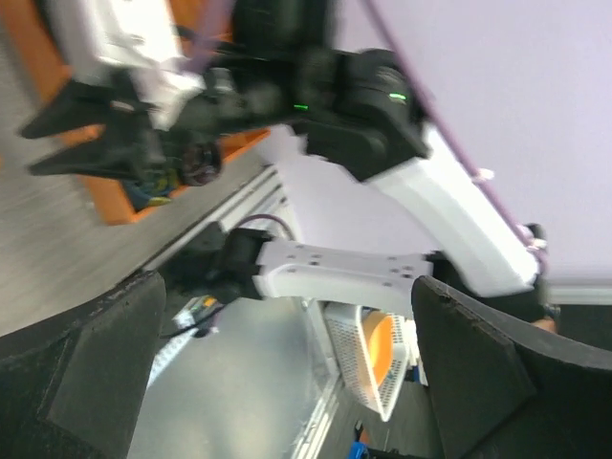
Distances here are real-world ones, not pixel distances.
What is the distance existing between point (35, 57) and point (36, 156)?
0.317ft

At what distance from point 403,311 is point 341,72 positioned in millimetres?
267

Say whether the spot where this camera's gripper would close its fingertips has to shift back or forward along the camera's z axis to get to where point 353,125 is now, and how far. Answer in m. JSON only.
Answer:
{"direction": "forward", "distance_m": 0.115}

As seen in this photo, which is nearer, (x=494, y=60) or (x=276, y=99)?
(x=276, y=99)

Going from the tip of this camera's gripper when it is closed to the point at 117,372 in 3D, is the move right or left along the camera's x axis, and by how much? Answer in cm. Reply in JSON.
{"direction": "left", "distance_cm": 4.2}

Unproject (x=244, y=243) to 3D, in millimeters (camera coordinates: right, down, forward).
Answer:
(-77, 17, 510)

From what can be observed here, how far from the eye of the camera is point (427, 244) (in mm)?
763

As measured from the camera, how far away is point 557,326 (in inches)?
33.70

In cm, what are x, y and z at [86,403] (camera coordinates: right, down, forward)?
(-4.9, 3.9, 9.1)

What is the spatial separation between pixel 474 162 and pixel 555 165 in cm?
11.0

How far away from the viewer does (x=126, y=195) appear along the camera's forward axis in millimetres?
452

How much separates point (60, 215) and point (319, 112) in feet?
1.069

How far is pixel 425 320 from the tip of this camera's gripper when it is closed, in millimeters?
49

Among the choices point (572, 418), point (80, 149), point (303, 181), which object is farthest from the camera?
point (303, 181)

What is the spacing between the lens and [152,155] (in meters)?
0.242

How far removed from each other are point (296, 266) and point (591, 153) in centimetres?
45.2

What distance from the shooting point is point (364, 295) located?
456 mm

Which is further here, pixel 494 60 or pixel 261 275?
pixel 494 60

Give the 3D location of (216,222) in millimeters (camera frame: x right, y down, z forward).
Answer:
(-141, -11, 645)

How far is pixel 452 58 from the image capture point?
1.941 ft

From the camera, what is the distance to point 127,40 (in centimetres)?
17.5

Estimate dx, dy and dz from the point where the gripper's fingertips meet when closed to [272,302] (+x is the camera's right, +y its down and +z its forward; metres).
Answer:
(-0.057, 0.119, 0.627)

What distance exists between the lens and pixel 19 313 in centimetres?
39.2

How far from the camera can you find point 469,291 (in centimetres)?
39.3

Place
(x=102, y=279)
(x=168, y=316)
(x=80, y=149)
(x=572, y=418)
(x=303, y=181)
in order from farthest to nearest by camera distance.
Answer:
(x=303, y=181)
(x=168, y=316)
(x=102, y=279)
(x=80, y=149)
(x=572, y=418)

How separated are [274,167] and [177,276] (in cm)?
34.0

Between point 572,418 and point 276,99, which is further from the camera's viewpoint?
point 276,99
